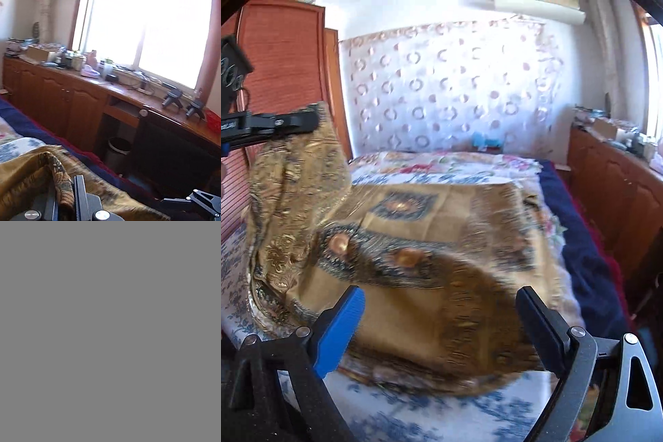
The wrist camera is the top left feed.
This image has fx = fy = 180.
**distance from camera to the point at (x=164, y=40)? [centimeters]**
About 147.4 centimeters.

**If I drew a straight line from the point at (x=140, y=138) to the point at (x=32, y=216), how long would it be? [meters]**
The distance is about 0.774 meters.

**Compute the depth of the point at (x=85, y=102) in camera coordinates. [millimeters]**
1411 millimeters or so.

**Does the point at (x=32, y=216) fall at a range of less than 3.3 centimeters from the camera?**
No.

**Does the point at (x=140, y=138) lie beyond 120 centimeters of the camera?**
No.

